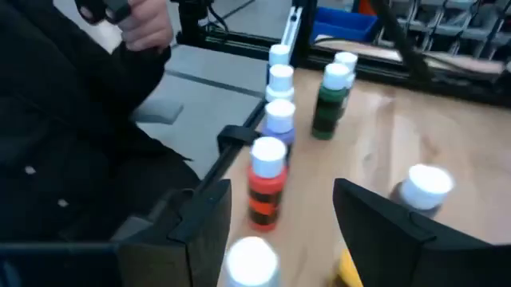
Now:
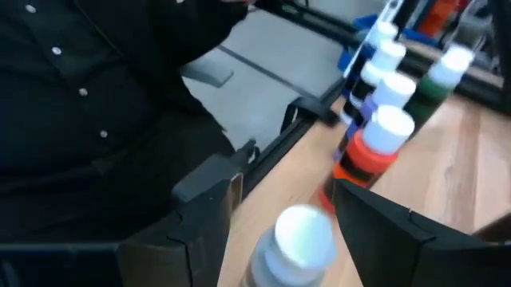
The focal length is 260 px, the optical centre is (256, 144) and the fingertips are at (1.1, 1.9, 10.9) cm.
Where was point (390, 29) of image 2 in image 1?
[284, 50]
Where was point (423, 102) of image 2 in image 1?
[326, 107]
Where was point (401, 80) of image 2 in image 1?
[285, 103]
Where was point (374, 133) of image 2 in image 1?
[258, 164]
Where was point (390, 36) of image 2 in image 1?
[285, 56]
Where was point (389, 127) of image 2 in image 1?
[264, 158]
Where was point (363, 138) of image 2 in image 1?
[254, 168]
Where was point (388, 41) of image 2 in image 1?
[277, 65]
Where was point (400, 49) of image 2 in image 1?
[288, 69]
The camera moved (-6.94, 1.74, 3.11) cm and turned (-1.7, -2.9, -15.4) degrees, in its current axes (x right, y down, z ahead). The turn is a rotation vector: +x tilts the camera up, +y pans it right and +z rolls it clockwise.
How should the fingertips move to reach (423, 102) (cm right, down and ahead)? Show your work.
In image 1: (326, 107)
Lens distortion: small
With the camera's turn undone = (326, 107) rotated by (1.7, 2.9, 15.4) degrees = (349, 121)
Disparity in x = 349 − 423 = -74 px
Pixels from centre = 349 − 256 = 93 px
Depth = (focal length × move right − pixels from centre × move ahead) / disparity = (260 × (-6.94) − 93 × 3.11) / (-74) = (-1804.4 − 289.23) / (-74) = -2093.63 / (-74) = 28.3 cm
Right of the camera ≈ 18.4 cm
Down from the camera ≈ -4.6 cm
Offset = (right, down, depth) − fingertips = (18.4, -4.6, 28.3) − (1.1, 1.9, 10.9) = (17.3, -6.5, 17.4) cm
Between the fingers? no
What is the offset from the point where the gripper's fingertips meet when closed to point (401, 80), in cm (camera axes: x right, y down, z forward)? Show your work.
In image 1: (285, 103)
Lens distortion: small
With the camera's turn undone = (285, 103) rotated by (1.7, 2.9, 15.4) degrees = (309, 106)
Disparity in x = 309 − 401 = -92 px
Pixels from centre = 309 − 256 = 53 px
Depth = (focal length × move right − pixels from centre × move ahead) / disparity = (260 × (-6.94) − 53 × 3.11) / (-92) = (-1804.4 − 164.83) / (-92) = -1969.23 / (-92) = 21.4 cm
Right of the camera = (x − centre x) × depth / focal length = (401 − 256) × 21.4 / 260 = 11.9 cm
Down from the camera = (y − centre y) × depth / focal length = (80 − 144) × 21.4 / 260 = -5.3 cm
Offset = (right, down, depth) − fingertips = (11.9, -5.3, 21.4) − (1.1, 1.9, 10.9) = (10.8, -7.2, 10.5) cm
Between the fingers? no
